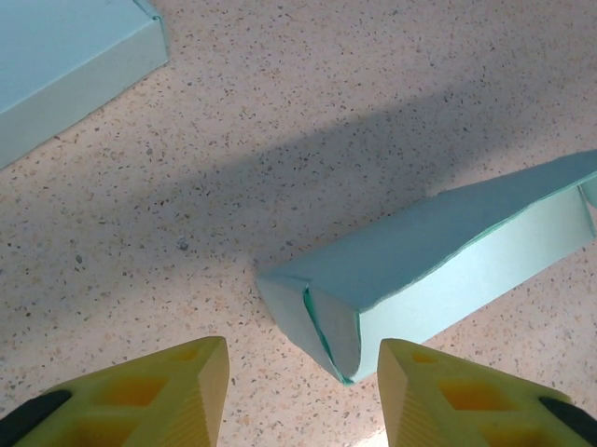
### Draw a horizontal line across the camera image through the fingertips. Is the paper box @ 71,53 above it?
yes

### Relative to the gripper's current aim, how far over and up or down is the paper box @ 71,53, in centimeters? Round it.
left 14 cm, then up 7 cm

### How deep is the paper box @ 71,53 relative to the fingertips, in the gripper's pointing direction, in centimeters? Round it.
17 cm

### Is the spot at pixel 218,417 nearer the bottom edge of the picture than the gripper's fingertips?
yes

